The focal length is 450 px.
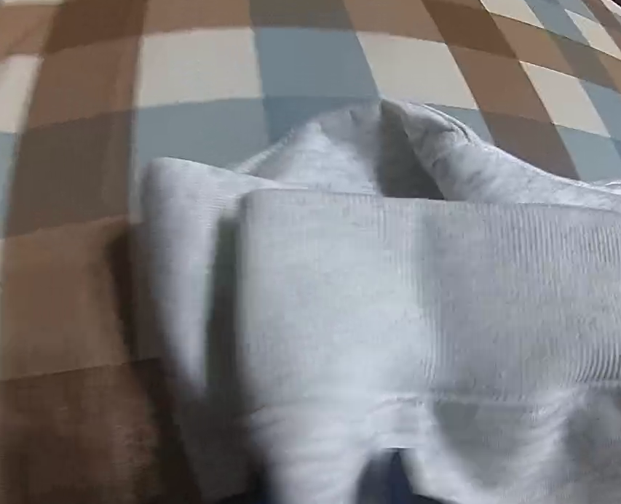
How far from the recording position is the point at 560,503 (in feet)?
0.378

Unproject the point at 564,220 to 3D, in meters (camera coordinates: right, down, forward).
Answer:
(0.080, -0.014, 0.129)

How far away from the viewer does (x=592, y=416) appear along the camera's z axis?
11.7 centimetres

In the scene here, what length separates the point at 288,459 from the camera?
96 millimetres

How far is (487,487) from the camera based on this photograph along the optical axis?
11.3cm

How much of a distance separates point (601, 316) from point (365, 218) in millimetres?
79

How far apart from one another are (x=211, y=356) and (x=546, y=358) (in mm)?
95

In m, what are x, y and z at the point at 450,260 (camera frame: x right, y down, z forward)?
(0.041, 0.002, 0.128)

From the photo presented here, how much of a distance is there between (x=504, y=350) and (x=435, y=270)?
0.100ft

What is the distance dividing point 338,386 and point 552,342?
6.5 cm

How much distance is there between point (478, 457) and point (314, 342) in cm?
5.9

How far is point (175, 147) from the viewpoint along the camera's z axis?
0.190 metres

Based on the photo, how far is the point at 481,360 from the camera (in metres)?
0.117

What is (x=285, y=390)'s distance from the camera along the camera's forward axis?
0.344 feet

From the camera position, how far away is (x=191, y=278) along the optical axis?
128 millimetres

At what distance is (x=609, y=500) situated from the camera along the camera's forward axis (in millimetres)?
111

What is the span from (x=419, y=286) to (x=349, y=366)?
0.106 ft

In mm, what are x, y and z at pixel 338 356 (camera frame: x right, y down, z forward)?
(7, 26, 110)
